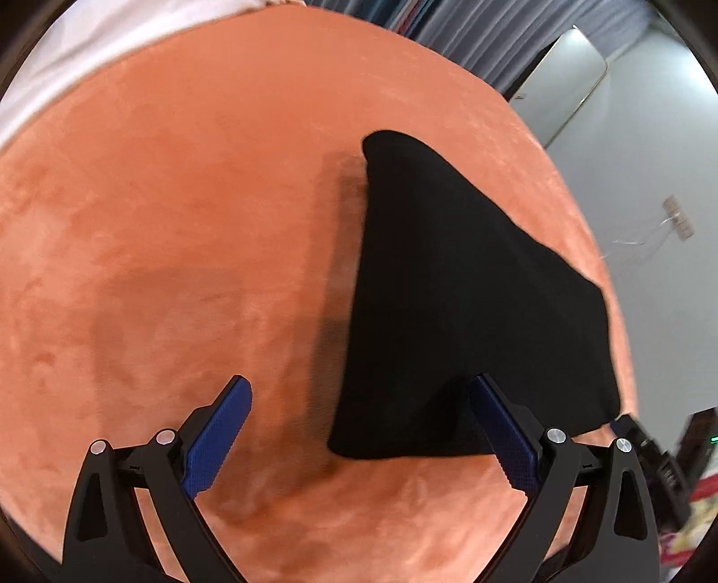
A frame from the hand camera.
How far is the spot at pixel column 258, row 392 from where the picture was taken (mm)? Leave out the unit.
127
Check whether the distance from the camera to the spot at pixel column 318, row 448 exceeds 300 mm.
no
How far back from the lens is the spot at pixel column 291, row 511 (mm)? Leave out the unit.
105
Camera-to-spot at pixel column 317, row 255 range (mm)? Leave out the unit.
176
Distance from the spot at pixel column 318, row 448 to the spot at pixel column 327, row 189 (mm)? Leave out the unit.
181
